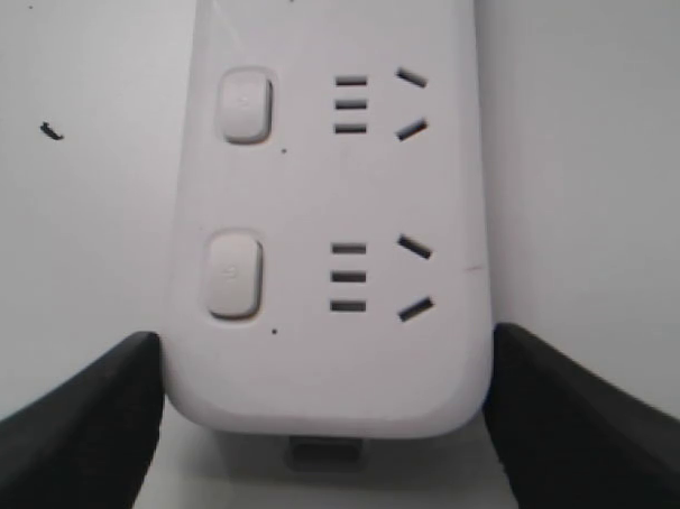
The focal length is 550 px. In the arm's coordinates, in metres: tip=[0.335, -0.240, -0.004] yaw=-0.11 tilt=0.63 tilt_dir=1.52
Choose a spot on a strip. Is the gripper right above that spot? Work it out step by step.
Strip: pixel (332, 224)
Where the gripper would land: (326, 391)
Gap right in the image ≈ 0.002 m
Gap up in the image ≈ 0.034 m
Image right, in the arm's axes = (cos(yaw), sin(yaw)) = (cos(-0.11), sin(-0.11)) = (0.994, -0.110)
Image up, in the arm's axes = (-sin(yaw), cos(yaw)) = (0.110, 0.994)
Move = gap right × image right + gap up × image up = 0.002 × (0.994, -0.110) + 0.034 × (0.110, 0.994) = (0.006, 0.034) m
Target = tip + move = (0.335, -0.240) + (0.006, 0.034) = (0.341, -0.206) m
Distance to move = √(0.006² + 0.034²) = 0.035 m
Lined up (within 0.02 m)? 0.035 ≥ 0.02, so no
